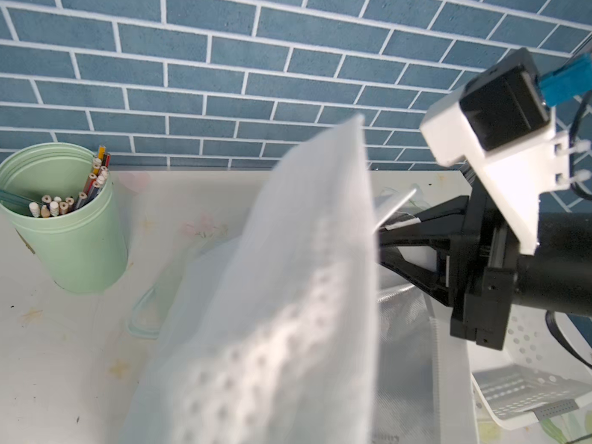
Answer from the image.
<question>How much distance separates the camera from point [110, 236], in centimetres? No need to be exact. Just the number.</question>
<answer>32</answer>
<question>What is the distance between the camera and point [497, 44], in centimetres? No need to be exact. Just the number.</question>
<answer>61</answer>
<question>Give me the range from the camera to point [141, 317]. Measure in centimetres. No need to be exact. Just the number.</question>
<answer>36</answer>
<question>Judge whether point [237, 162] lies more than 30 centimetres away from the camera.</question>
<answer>yes</answer>
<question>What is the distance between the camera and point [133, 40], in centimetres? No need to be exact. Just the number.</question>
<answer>37</answer>
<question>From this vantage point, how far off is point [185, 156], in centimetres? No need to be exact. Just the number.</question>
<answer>54</answer>
